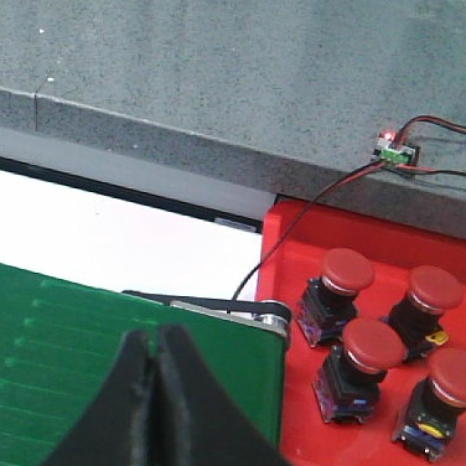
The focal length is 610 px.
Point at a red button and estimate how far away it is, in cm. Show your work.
Pixel: (347, 270)
Opposite edges: (323, 267), (373, 275)
Apparent span = sqrt((373 - 323)^2 + (275 - 267)^2) = 51 px
Real span: about 3.4 cm
Distance = focal length * real span / apparent span = 610 * 3.4 / 51 = 40.7 cm
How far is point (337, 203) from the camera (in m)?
0.51
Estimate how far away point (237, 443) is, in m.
0.07
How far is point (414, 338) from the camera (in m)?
0.45
